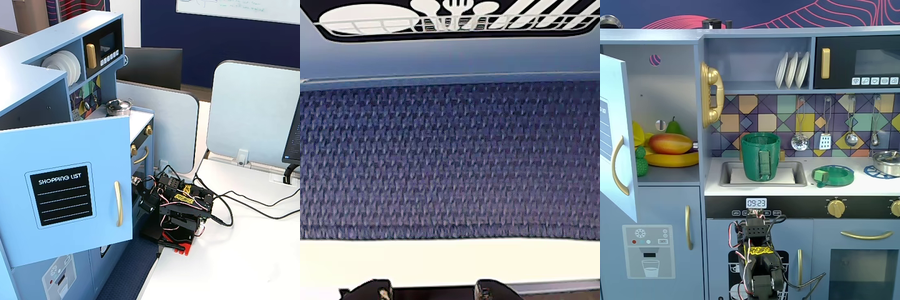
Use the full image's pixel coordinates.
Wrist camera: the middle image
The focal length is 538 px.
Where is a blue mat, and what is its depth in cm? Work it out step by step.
Position in the image: (410, 155)
Edge pixels: (410, 86), (410, 239)
Apparent span = 239 − 86 = 153 px
Actual span ≈ 8.4 cm
Distance = focal length × actual span / apparent span = 538 × 8.4 / 153 = 29.5 cm
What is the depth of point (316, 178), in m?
0.295
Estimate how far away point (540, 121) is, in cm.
28.7
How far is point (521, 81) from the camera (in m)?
0.286
